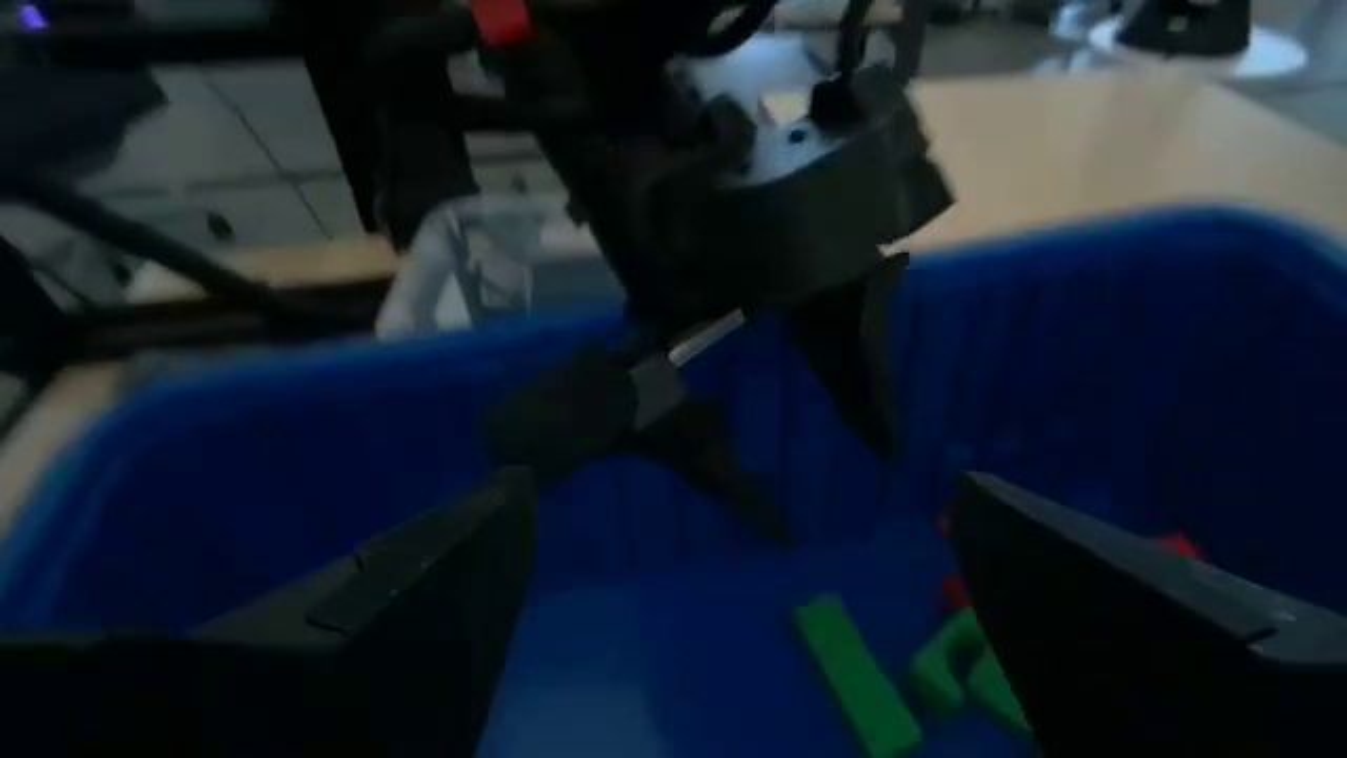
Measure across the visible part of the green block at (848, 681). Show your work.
Actual size ~ 2.9 cm
Opposite edges: (831, 692), (876, 665)
Apparent size = sqrt((876 - 831)**2 + (692 - 665)**2) = 52 px
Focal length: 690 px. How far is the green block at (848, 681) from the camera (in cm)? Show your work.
Depth = focal length * actual size / apparent size = 690 * 2.9 / 52 = 38.5 cm
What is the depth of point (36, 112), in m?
1.655
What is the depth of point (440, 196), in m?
0.579
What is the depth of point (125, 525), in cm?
28.8
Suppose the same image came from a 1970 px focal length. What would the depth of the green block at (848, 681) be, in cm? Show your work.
Depth = focal length * actual size / apparent size = 1970 * 2.9 / 52 = 109.9 cm
